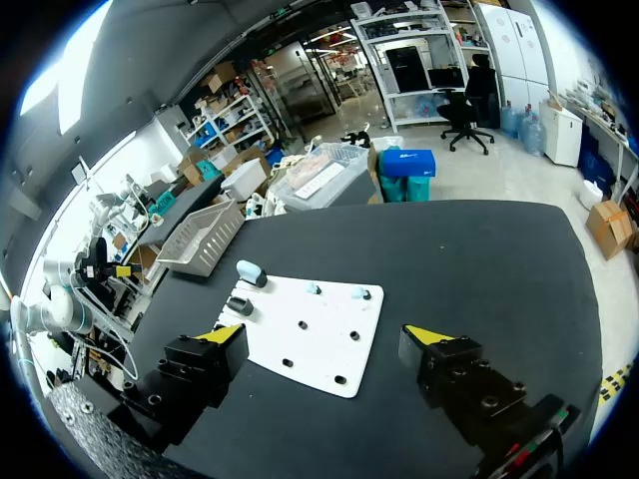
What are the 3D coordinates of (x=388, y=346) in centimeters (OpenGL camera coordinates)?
(8.1, -12.0, -23.4)

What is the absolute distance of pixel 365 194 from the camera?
0.83m

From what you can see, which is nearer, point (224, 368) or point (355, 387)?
point (224, 368)

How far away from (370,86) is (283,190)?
15.272 ft

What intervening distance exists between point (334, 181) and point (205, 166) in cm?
287.7

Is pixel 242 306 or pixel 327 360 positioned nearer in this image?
pixel 327 360

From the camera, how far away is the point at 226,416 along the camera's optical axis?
0.23 metres

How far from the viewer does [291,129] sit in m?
3.39

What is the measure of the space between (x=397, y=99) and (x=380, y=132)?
599mm

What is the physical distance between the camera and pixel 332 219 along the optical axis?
0.45 m

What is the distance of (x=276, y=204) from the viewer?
1.02 meters

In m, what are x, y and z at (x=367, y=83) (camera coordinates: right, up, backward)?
(1.027, 3.918, -3.704)

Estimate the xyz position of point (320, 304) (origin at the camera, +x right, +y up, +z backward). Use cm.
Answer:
(-0.4, -8.1, -30.7)

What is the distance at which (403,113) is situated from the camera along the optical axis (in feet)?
7.81

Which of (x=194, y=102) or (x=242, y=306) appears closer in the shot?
(x=242, y=306)

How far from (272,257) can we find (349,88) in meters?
5.52

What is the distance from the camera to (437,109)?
5.508ft

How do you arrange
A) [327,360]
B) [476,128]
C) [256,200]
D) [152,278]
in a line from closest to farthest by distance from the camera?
1. [327,360]
2. [256,200]
3. [476,128]
4. [152,278]

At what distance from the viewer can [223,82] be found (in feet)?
7.71

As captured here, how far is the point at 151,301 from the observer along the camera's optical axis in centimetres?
57.9

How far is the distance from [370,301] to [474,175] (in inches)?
72.21

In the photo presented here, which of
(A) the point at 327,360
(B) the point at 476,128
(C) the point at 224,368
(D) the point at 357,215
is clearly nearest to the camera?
(C) the point at 224,368

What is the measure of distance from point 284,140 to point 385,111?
176.8cm
